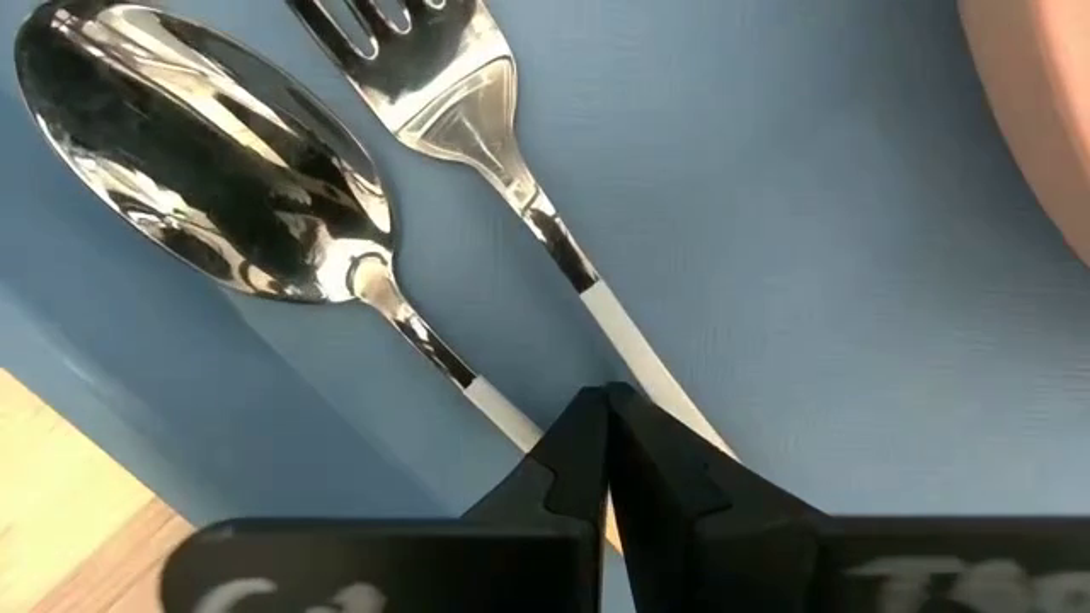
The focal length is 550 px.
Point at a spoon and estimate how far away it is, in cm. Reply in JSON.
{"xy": [191, 133], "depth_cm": 8.5}
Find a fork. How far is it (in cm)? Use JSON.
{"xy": [433, 79], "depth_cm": 8.9}
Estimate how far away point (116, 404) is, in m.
0.087
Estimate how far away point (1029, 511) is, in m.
0.119
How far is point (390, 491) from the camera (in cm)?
10.9
